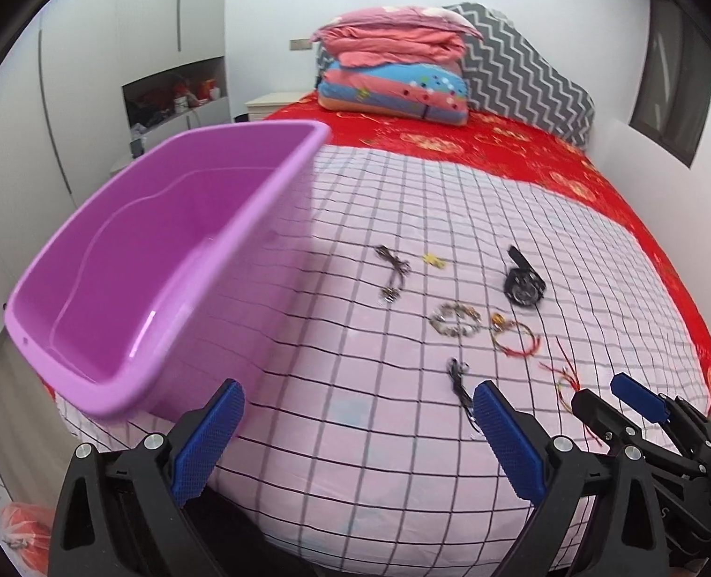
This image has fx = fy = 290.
Point [553, 356] has a depth from the camera of 320 mm.
The distance from the camera to point [514, 400] is 279 mm.
Checking point [412, 165] against point [221, 75], the farther from the camera turns out to be point [221, 75].
The depth of point [310, 81] is 1716 mm.
The camera sees point [144, 136] at a depth of 1216 mm.
From the lens, point [373, 87] is about 947 mm away.
The distance from point [144, 136] to point [373, 87] is 1396 mm.
